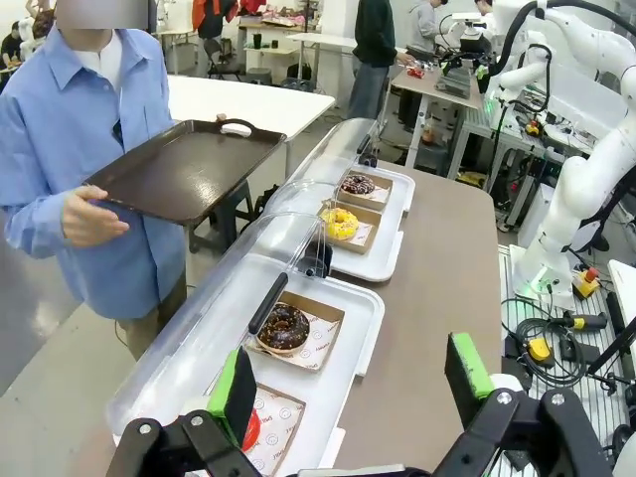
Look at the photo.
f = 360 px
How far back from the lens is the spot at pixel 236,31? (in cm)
454.9 cm
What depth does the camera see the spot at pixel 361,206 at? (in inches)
35.8 in
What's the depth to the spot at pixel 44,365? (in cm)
130.5 cm
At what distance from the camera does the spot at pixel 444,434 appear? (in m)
0.489 m
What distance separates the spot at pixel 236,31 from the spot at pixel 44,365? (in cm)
491.0 cm
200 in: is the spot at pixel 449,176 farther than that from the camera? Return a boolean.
false
